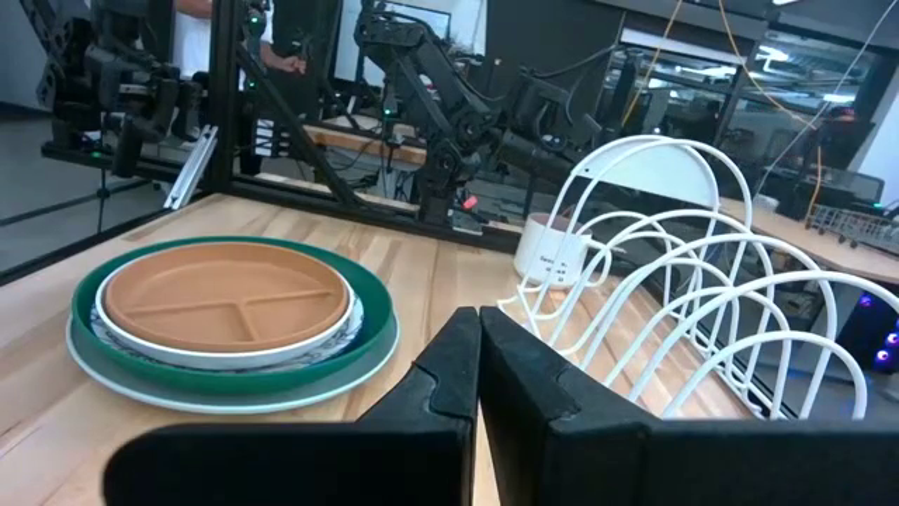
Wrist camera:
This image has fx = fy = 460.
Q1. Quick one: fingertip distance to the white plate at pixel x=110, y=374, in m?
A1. 0.297 m

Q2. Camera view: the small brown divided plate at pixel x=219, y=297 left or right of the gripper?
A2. Left

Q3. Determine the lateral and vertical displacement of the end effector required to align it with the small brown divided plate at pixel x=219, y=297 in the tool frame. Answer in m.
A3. Left 0.211 m and down 0.124 m

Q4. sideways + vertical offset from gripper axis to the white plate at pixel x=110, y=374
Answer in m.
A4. Left 0.227 m and down 0.122 m

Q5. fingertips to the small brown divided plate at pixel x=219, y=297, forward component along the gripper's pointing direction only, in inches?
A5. 10.4 in

